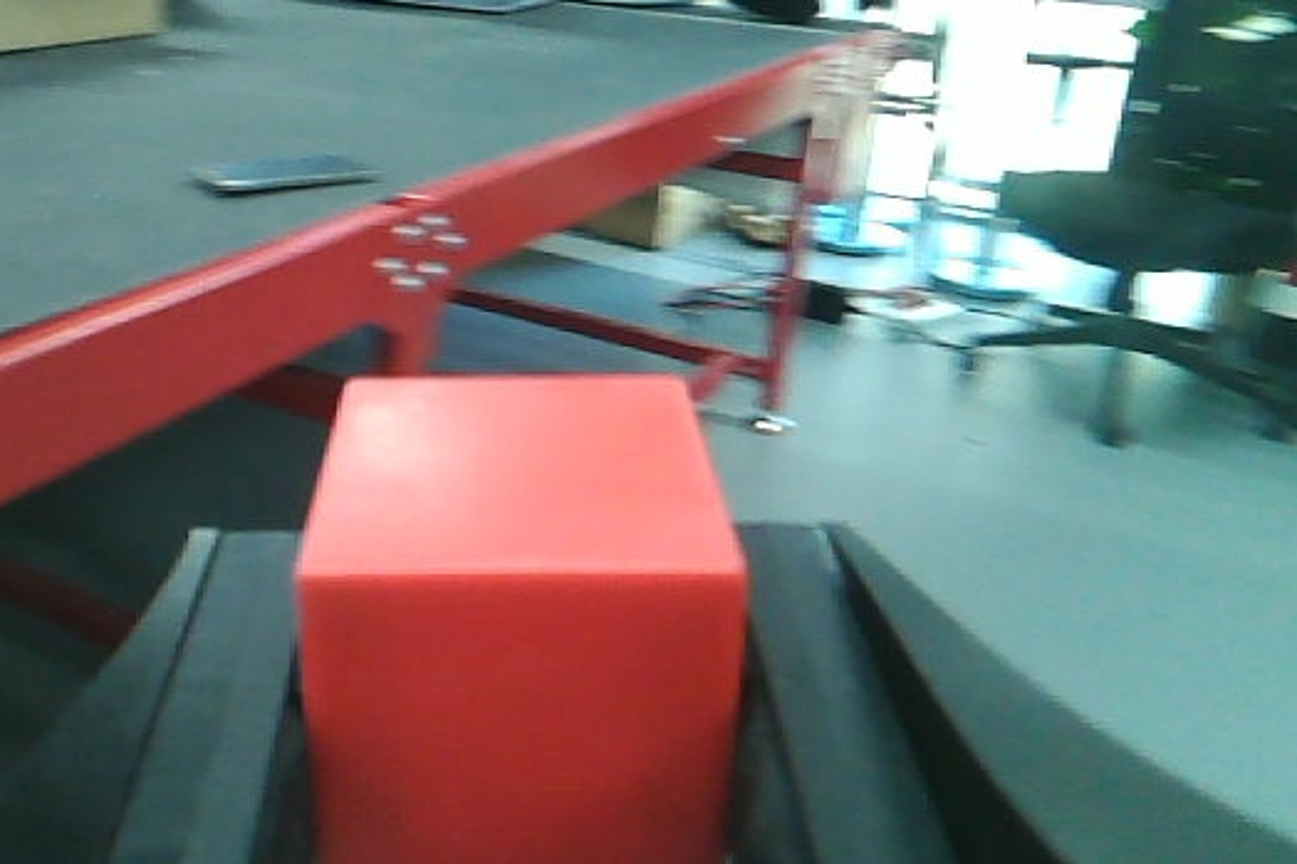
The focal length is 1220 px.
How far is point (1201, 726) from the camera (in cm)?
261.2
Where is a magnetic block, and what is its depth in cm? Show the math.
Position in the image: (523, 575)
Endpoints: (303, 646), (744, 640)
Apparent size = sqrt((744 - 303)^2 + (646 - 640)^2) = 441 px
Real size: about 3.6 cm
Distance = focal length * real size / apparent size = 1220 * 3.6 / 441 = 10.0 cm
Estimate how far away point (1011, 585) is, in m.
3.084
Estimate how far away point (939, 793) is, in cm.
8.1
